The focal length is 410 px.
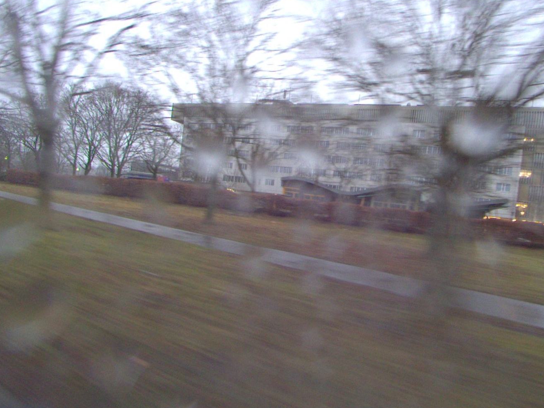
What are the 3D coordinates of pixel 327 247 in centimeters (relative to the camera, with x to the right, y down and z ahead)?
(219, 166, 1585)

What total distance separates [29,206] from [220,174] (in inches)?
346

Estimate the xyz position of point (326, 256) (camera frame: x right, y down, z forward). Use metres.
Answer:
(1.68, 1.56, 12.41)

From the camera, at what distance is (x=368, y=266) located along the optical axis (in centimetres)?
1113

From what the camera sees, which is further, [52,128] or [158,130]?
[158,130]

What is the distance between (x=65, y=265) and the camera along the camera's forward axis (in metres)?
6.81

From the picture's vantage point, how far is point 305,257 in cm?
1170

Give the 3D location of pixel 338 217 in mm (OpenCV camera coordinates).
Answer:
(5925, 1143, 35635)

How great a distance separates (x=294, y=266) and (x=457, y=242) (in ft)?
15.9

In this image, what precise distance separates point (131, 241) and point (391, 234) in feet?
81.5

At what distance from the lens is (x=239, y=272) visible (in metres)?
7.96

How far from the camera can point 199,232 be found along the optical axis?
53.2 ft

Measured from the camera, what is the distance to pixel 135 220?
1966cm

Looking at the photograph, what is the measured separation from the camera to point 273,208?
127 ft

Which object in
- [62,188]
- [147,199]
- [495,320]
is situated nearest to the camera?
[495,320]

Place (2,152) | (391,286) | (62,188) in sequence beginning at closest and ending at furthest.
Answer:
(391,286) → (62,188) → (2,152)

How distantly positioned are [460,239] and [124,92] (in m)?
9.56

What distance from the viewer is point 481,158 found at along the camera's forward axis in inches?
200

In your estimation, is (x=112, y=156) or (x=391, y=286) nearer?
(x=391, y=286)

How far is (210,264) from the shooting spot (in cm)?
853

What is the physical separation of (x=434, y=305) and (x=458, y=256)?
69 centimetres

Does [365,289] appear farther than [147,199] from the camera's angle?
No

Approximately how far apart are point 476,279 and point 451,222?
6131 mm
